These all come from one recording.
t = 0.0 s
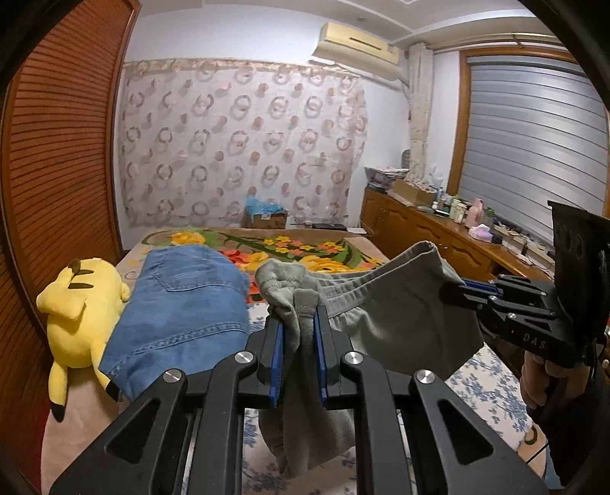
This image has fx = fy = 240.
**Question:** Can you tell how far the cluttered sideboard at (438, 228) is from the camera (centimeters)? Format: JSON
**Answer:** {"result_cm": 144}

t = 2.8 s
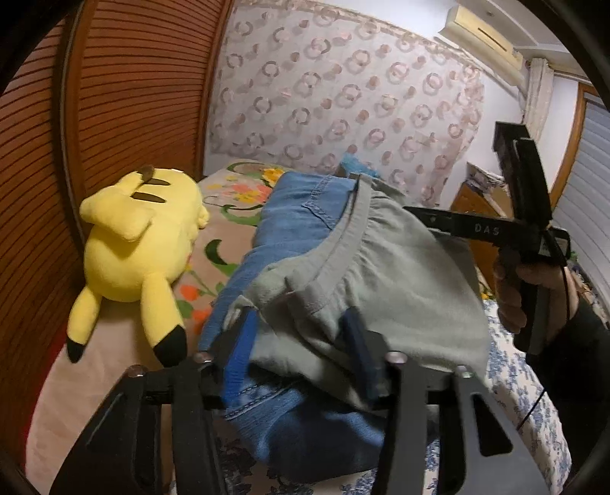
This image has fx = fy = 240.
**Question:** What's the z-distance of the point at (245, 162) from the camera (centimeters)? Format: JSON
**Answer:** {"result_cm": 116}

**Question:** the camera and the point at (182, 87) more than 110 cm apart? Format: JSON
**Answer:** {"result": false}

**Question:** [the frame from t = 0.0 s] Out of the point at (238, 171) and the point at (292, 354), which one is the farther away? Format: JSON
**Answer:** {"result": "point at (238, 171)"}

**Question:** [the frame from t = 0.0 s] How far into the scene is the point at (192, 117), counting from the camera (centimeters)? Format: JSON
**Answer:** {"result_cm": 152}

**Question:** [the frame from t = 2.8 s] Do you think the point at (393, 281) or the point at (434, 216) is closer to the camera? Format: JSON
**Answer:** {"result": "point at (393, 281)"}

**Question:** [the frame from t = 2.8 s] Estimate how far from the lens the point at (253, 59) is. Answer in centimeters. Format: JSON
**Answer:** {"result_cm": 132}

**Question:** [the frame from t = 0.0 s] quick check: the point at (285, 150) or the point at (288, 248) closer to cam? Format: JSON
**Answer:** {"result": "point at (288, 248)"}

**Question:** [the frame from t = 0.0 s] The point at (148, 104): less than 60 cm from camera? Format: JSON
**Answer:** {"result": false}

